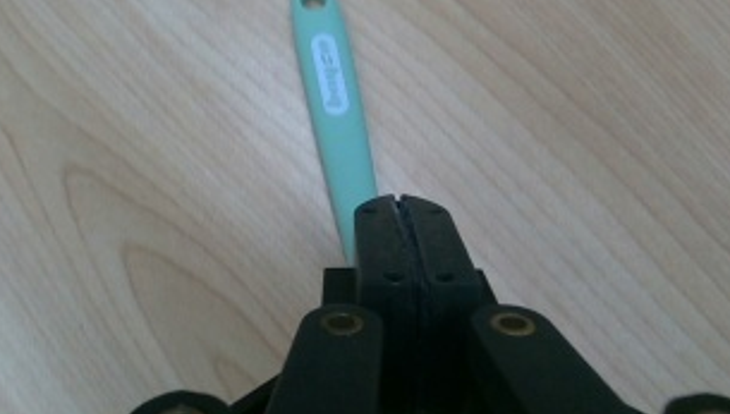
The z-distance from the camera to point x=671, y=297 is 15.0 cm.
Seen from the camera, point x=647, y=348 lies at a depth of 14.8 cm.
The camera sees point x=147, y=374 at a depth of 13.8 cm.
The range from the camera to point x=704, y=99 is 16.2 cm.
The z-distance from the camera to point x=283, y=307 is 14.3 cm.
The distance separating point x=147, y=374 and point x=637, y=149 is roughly 15.5 cm.
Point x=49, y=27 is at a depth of 15.2 cm.
